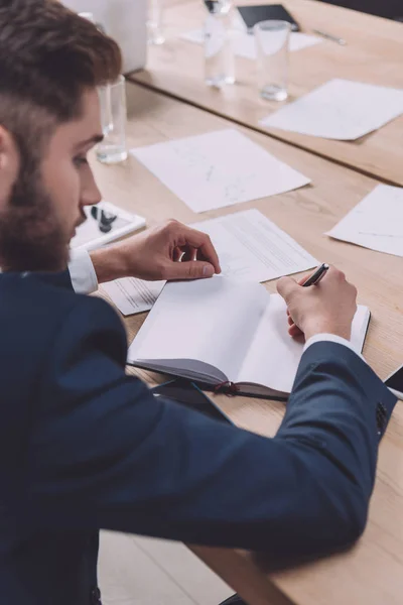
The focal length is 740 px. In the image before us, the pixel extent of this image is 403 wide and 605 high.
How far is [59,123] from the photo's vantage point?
721mm

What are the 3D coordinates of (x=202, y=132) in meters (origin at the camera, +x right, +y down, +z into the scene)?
(0.00, -0.39, 1.72)

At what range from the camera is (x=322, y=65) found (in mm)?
2035

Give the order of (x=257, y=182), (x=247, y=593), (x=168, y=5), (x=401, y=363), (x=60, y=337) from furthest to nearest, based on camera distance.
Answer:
(x=168, y=5) > (x=257, y=182) > (x=401, y=363) > (x=247, y=593) > (x=60, y=337)

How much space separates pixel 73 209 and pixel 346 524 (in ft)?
1.39

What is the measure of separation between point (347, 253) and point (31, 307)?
0.72m

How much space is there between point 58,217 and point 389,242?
2.35 feet

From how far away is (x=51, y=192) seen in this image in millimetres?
722

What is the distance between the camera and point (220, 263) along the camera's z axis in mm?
1254

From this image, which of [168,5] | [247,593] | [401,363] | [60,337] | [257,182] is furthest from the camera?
[168,5]

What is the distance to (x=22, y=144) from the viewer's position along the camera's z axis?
0.69 m

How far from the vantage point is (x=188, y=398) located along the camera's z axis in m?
0.97

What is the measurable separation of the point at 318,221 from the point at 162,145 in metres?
0.48

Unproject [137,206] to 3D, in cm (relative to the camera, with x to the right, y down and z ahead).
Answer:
(-12, -19, 144)

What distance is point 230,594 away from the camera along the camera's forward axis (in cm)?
165

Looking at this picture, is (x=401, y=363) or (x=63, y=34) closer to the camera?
(x=63, y=34)

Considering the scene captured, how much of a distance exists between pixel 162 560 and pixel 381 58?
56.9 inches

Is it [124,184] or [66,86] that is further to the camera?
[124,184]

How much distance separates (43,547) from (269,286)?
0.55 m

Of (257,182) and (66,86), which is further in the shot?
(257,182)

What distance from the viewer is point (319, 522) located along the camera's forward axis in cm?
73

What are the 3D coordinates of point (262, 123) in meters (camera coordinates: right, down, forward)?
(0.14, -0.42, 1.73)

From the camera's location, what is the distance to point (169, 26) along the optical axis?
2.36 m
